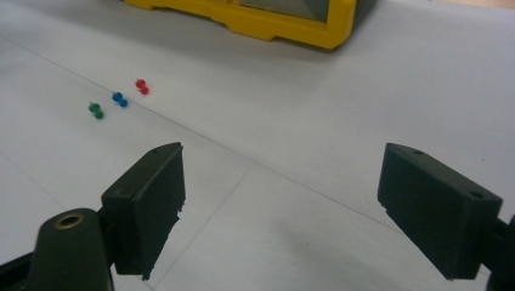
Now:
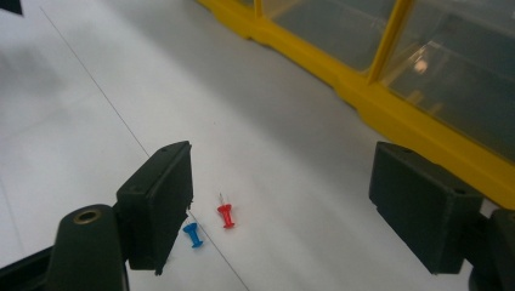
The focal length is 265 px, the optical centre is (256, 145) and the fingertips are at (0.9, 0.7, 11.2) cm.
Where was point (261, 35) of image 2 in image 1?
[159, 1]
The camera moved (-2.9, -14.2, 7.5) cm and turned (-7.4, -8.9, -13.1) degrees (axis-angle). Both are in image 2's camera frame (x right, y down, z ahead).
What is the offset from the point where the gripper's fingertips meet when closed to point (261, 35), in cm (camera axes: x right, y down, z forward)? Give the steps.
Same point in image 1: (159, 1)
Lens distortion: small
Corrected for the turn = (159, 1) rotated by (7.4, 8.9, 13.1) degrees = (237, -56)
Shift in y = -56 − 35 = -91 px
Pixels from centre = -56 − 145 = -201 px
Depth = (focal length × move down − pixels from centre × move ahead) / shift = (265 × (-14.2) − (-201) × 7.5) / (-91) = (-3763 − (-1507.5)) / (-91) = -2255.5 / (-91) = 24.8 cm
Right of the camera = (x − centre x) × depth / focal length = (261 − 256) × 24.8 / 265 = 0.5 cm
Down from the camera = (y − centre y) × depth / focal length = (35 − 145) × 24.8 / 265 = -10.3 cm
Offset = (right, down, depth) − fingertips = (0.5, -10.3, 24.8) − (0.9, 0.7, 11.2) = (-0.4, -11.0, 13.6) cm
Between the fingers? no
